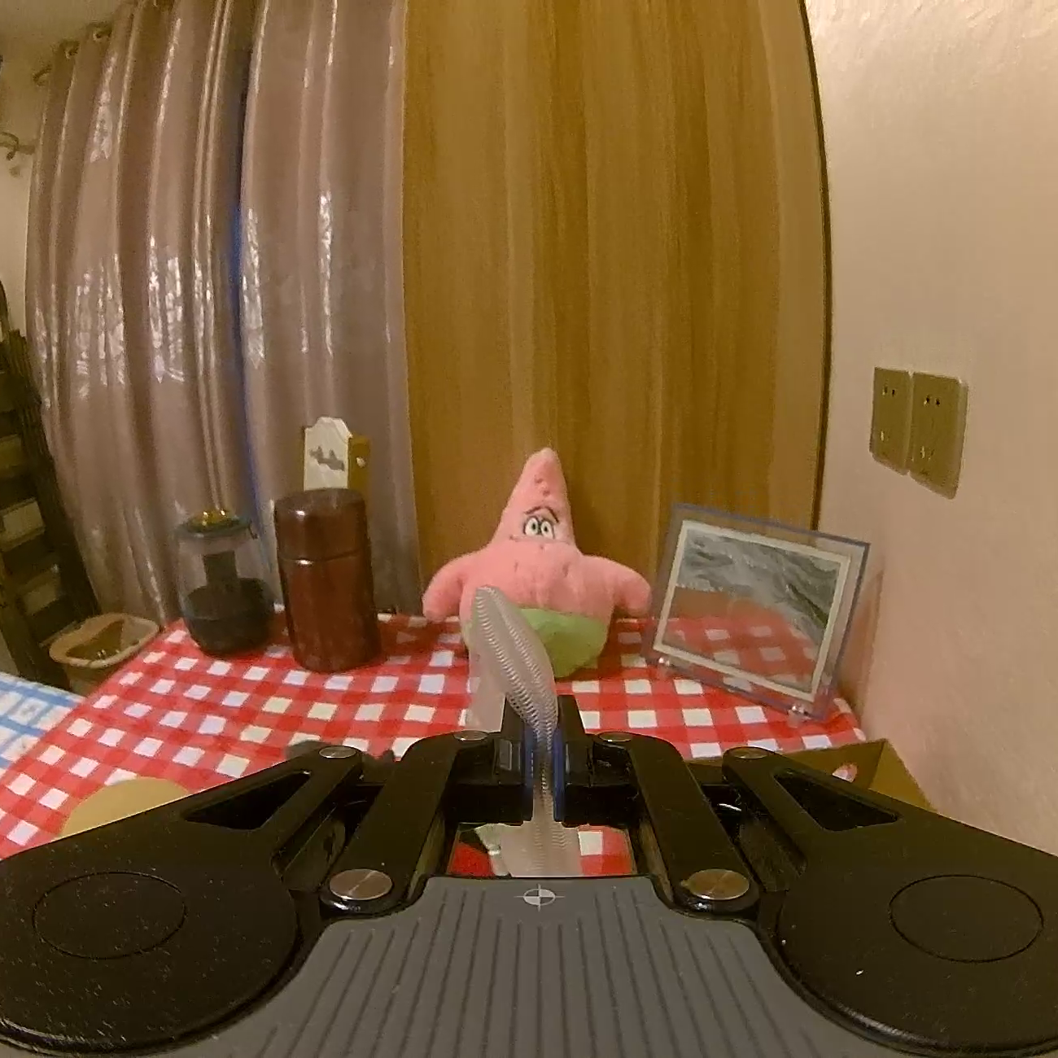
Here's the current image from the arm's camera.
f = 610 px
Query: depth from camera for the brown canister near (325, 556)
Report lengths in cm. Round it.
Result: 64
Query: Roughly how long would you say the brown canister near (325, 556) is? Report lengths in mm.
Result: 210
